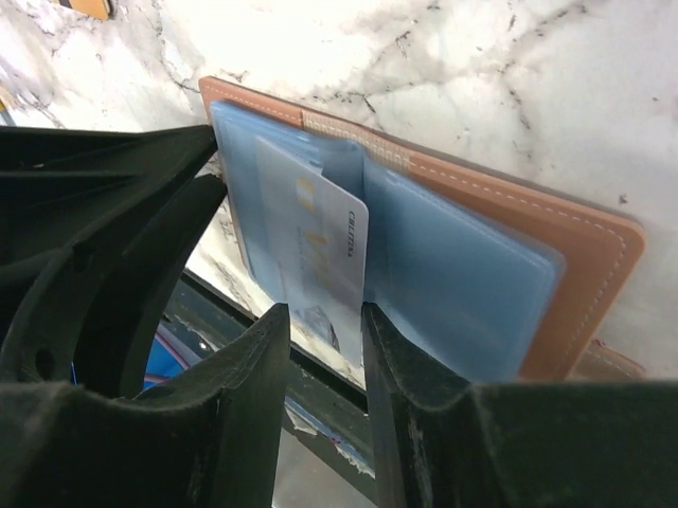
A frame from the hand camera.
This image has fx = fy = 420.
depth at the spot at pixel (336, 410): 0.274 m.
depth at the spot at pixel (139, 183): 0.150 m.
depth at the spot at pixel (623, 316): 0.104 m.
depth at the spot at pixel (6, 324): 0.109 m.
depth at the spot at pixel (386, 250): 0.135 m.
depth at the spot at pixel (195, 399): 0.067 m.
